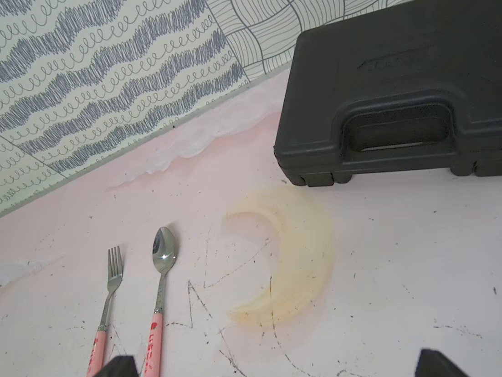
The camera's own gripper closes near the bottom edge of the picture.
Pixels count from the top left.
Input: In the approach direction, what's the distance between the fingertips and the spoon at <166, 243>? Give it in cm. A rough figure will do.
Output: 25 cm
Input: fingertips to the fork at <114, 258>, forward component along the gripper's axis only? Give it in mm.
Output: 275 mm
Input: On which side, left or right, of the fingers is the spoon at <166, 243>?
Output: left
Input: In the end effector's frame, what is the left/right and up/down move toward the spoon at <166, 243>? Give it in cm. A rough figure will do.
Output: left: 13 cm / down: 13 cm
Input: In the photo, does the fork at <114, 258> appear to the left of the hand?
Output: yes
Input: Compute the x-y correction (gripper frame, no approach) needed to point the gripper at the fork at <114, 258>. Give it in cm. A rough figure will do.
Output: left: 22 cm / down: 17 cm
